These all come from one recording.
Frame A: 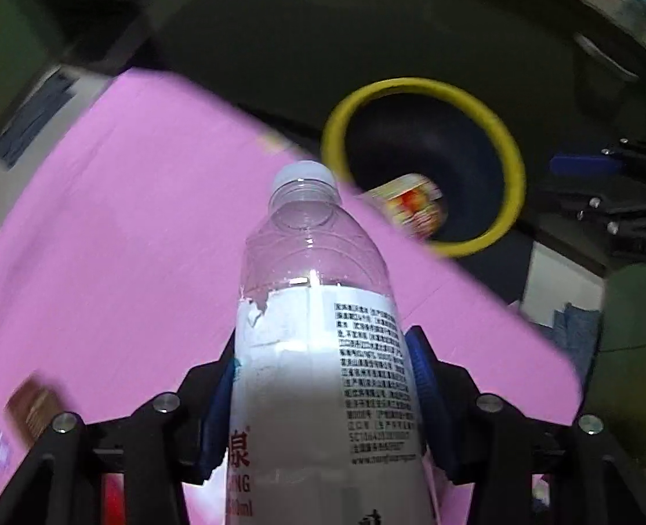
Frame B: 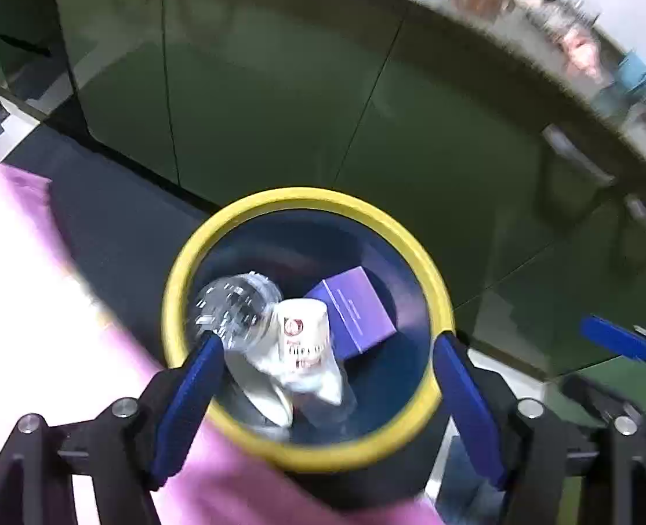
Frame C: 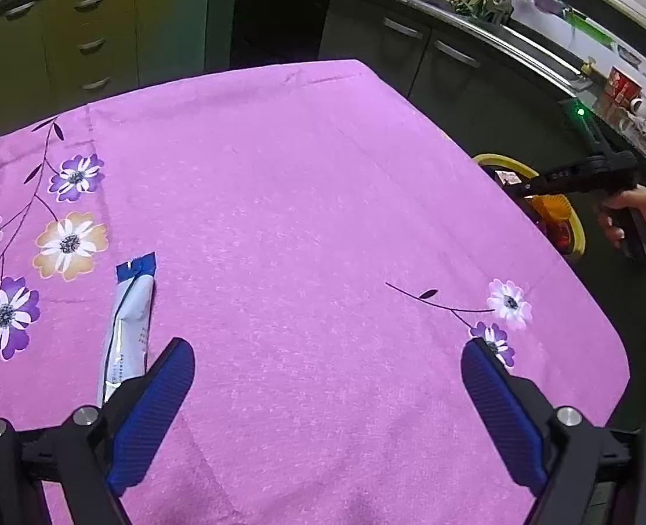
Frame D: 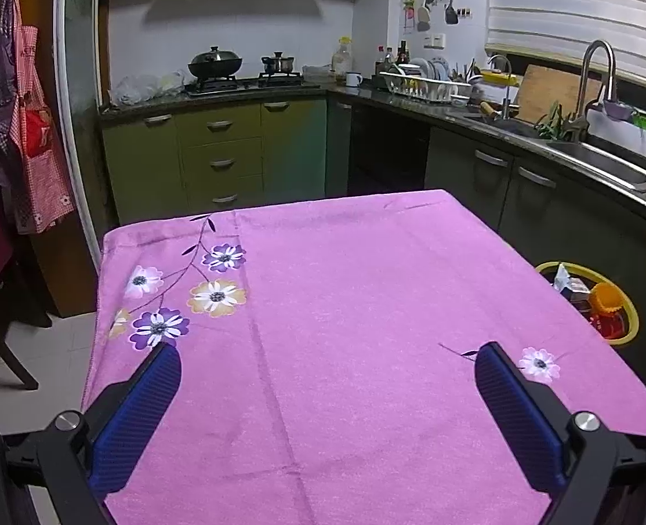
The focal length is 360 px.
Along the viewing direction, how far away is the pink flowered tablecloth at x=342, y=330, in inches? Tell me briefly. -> Roughly 15.1in.
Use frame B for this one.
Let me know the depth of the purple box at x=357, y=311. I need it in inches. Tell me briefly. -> Depth: 13.5in.
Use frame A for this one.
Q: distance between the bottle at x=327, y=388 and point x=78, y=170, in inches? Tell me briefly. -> Around 13.4in.
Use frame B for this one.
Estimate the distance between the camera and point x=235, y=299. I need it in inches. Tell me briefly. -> 10.8in, roughly.
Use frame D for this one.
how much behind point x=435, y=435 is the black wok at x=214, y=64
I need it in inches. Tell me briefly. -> Approximately 56.0in.
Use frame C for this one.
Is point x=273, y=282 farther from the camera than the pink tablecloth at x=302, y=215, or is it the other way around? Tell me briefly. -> The pink tablecloth at x=302, y=215, I'd say.
